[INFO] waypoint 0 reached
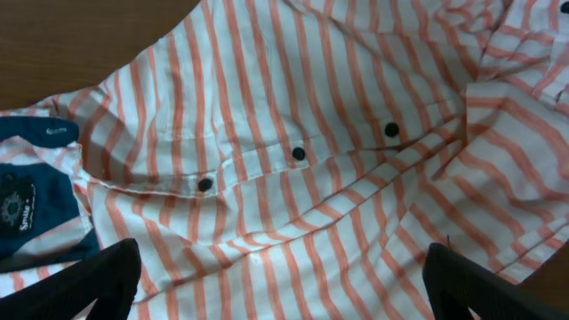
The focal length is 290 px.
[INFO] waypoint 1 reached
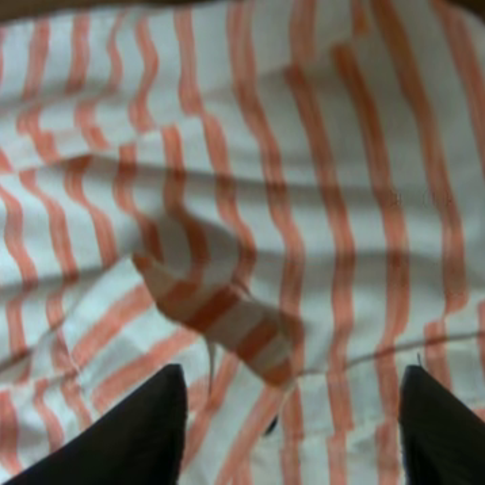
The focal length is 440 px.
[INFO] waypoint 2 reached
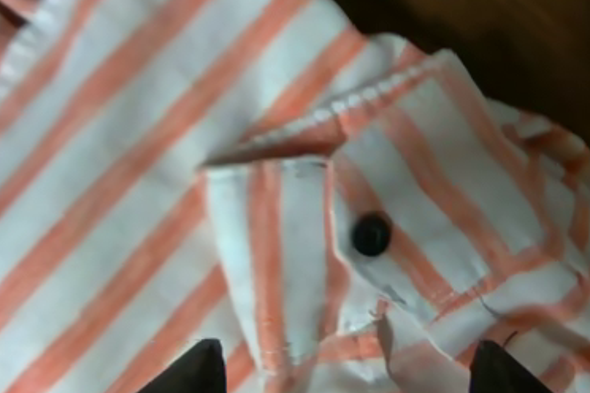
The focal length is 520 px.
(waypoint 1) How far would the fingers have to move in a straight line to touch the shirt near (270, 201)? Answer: About 10.7 cm.
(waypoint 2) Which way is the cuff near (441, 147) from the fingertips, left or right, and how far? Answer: For the cuff near (441, 147): 2.9 cm to the right.
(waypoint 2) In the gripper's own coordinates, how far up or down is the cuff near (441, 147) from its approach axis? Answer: Around 1.6 cm up, I think.
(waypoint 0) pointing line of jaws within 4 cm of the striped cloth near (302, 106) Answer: yep
